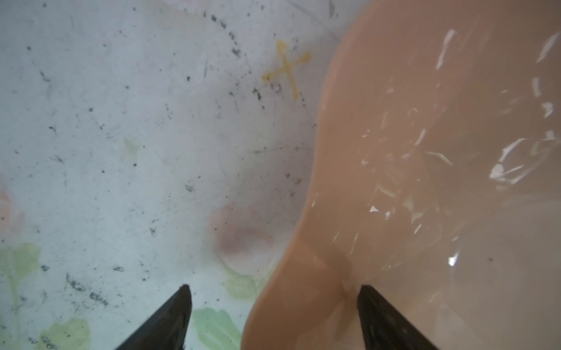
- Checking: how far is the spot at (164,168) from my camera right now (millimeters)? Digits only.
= 111
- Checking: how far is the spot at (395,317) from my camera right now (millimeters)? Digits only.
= 71
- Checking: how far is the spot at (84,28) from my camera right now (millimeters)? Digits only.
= 103
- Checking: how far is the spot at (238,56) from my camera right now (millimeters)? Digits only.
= 100
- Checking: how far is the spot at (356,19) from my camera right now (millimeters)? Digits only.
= 93
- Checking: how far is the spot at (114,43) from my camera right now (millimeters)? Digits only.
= 103
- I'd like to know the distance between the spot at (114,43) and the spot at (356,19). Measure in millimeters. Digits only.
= 123
